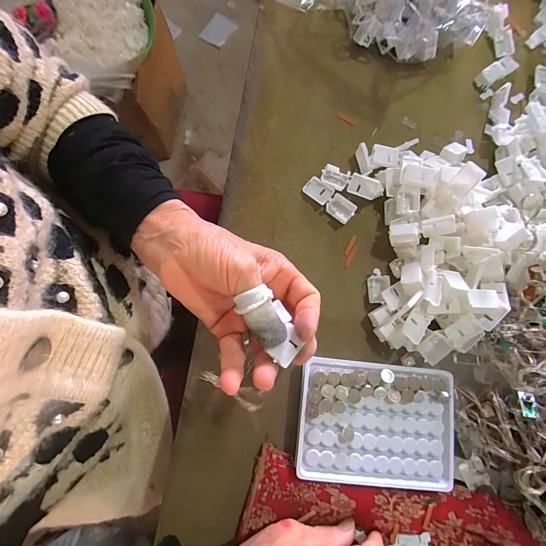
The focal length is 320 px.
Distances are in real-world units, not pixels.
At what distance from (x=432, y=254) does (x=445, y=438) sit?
0.520ft

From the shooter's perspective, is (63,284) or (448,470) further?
(448,470)

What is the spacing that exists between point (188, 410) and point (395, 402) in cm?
17.9

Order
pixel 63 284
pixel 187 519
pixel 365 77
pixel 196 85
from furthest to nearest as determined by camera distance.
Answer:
pixel 196 85, pixel 365 77, pixel 187 519, pixel 63 284

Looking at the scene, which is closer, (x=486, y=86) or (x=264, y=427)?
(x=264, y=427)

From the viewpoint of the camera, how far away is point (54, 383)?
0.202 meters

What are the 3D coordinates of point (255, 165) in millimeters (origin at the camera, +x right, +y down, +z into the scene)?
(-18, -110, 331)

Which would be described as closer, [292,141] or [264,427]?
[264,427]

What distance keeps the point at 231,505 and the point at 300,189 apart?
29.4 centimetres

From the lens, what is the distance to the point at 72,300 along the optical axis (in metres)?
0.224

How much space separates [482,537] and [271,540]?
0.185 meters

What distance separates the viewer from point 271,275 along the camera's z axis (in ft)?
0.798

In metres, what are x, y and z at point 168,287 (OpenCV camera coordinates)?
(-0.076, 0.011, 0.235)

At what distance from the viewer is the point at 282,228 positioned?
12.56 inches

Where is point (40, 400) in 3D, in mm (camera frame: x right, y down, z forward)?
(-143, 78, 197)

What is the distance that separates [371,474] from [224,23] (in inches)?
54.37

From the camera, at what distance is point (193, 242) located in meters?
0.222

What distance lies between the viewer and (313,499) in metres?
0.264

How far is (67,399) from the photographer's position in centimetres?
20.6

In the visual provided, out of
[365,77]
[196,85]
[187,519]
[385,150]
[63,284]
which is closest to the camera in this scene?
[63,284]

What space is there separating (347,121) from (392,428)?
308mm

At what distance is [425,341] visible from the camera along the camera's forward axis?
292 millimetres

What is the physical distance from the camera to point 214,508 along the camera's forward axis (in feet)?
0.882
